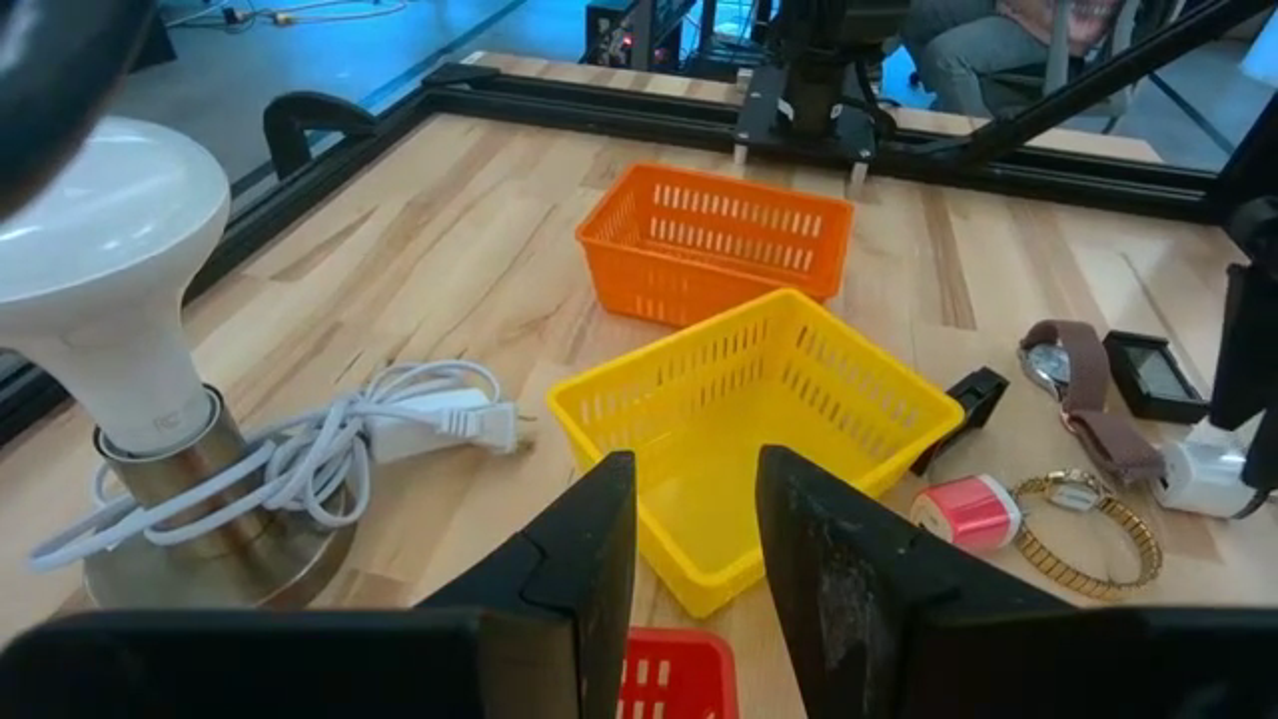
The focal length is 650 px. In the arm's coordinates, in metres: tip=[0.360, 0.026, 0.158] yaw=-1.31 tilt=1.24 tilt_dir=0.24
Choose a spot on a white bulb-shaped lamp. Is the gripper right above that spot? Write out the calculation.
White bulb-shaped lamp: pixel (100, 238)
Spot straight below the gripper: below the picture
Gap right in the picture ≈ -0.147 m
Gap up in the picture ≈ 0.071 m
Picture right, in the arm's axes = (cos(yaw), sin(yaw)) = (cos(-1.31), sin(-1.31)) = (0.258, -0.966)
Picture up, in the arm's axes = (-sin(yaw), cos(yaw)) = (0.966, 0.258)
Move = gap right × picture right + gap up × picture up = -0.147 × (0.258, -0.966) + 0.071 × (0.966, 0.258) = (0.031, 0.160) m
Target = tip + move = (0.360, 0.026) + (0.031, 0.160) = (0.391, 0.186) m
Distance to move = √(0.031² + 0.160²) = 0.163 m
Lined up (within 0.02 m)? 0.163 ≥ 0.02, so no
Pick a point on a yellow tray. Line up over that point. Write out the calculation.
Yellow tray: pixel (749, 432)
Spot straight below the gripper: below the picture
Gap right in the picture ≈ 0.053 m
Gap up in the picture ≈ 0.171 m
Picture right, in the arm's axes = (cos(yaw), sin(yaw)) = (cos(-1.31), sin(-1.31)) = (0.258, -0.966)
Picture up, in the arm's axes = (-sin(yaw), cos(yaw)) = (0.966, 0.258)
Move = gap right × picture right + gap up × picture up = 0.053 × (0.258, -0.966) + 0.171 × (0.966, 0.258) = (0.179, -0.007) m
Target = tip + move = (0.360, 0.026) + (0.179, -0.007) = (0.539, 0.019) m
Distance to move = √(0.179² + (-0.007)²) = 0.179 m
Lined up before the move (within 0.02 m)? 0.179 ≥ 0.02, so no
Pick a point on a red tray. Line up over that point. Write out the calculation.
Red tray: pixel (669, 676)
Spot straight below the gripper: below the picture
Gap right in the picture ≈ 0.004 m
Gap up in the picture ≈ 0.026 m
Picture right, in the arm's axes = (cos(yaw), sin(yaw)) = (cos(-1.31), sin(-1.31)) = (0.258, -0.966)
Picture up, in the arm's axes = (-sin(yaw), cos(yaw)) = (0.966, 0.258)
Move = gap right × picture right + gap up × picture up = 0.004 × (0.258, -0.966) + 0.026 × (0.966, 0.258) = (0.026, 0.003) m
Target = tip + move = (0.360, 0.026) + (0.026, 0.003) = (0.386, 0.029) m
Distance to move = √(0.026² + 0.003²) = 0.026 m
Lined up before the move (within 0.02 m)? 0.026 ≥ 0.02, so no
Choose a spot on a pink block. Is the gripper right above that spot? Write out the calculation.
Pink block: pixel (975, 512)
Spot straight below the gripper: below the picture
Gap right in the picture ≈ 0.139 m
Gap up in the picture ≈ 0.104 m
Picture right, in the arm's axes = (cos(yaw), sin(yaw)) = (cos(-1.31), sin(-1.31)) = (0.258, -0.966)
Picture up, in the arm's axes = (-sin(yaw), cos(yaw)) = (0.966, 0.258)
Move = gap right × picture right + gap up × picture up = 0.139 × (0.258, -0.966) + 0.104 × (0.966, 0.258) = (0.136, -0.107) m
Target = tip + move = (0.360, 0.026) + (0.136, -0.107) = (0.496, -0.081) m
Distance to move = √(0.136² + (-0.107)²) = 0.173 m
Lined up (within 0.02 m)? 0.173 ≥ 0.02, so no
